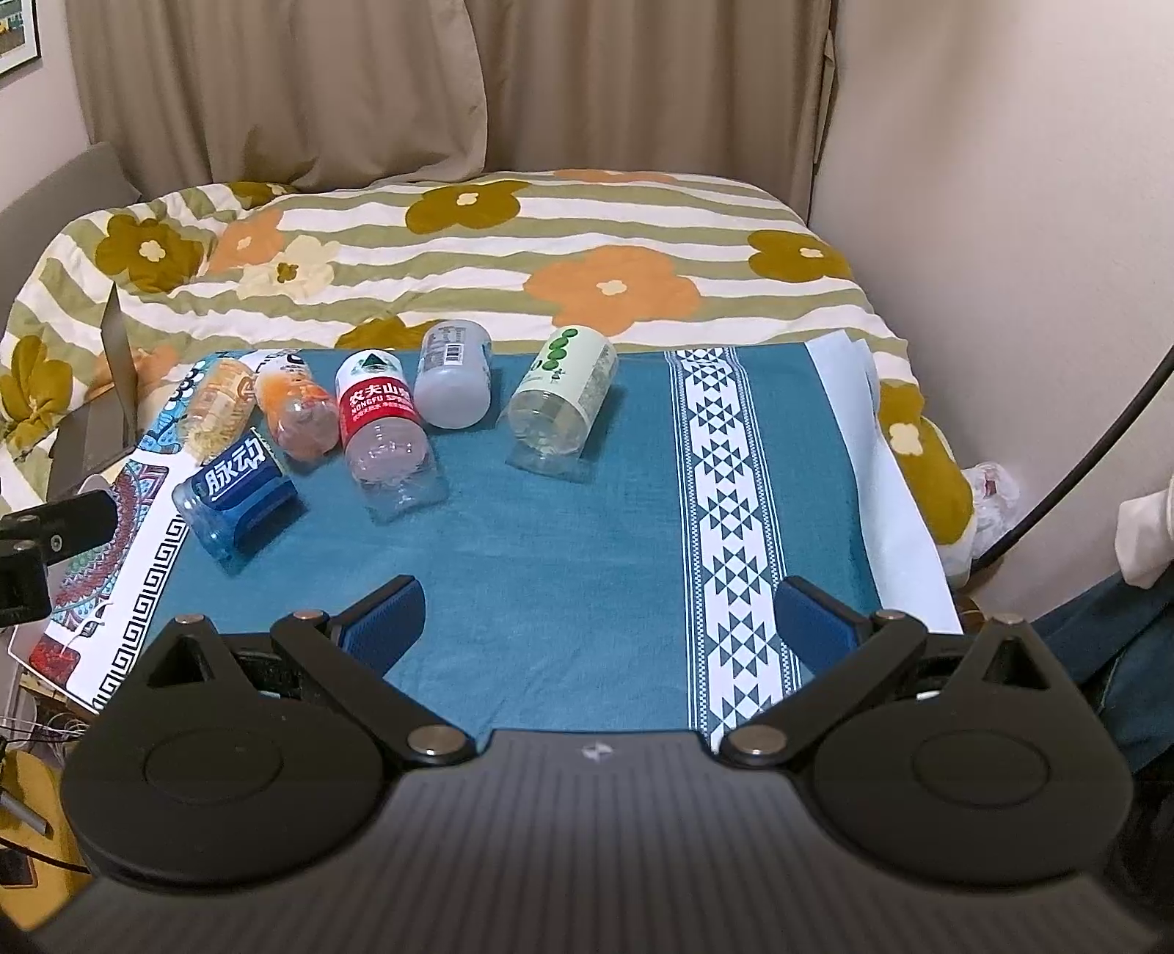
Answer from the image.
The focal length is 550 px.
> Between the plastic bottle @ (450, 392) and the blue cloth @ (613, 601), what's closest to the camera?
blue cloth
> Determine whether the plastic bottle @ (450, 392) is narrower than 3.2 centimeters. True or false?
False.
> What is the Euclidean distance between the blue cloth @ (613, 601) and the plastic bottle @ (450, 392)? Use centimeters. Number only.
19.4
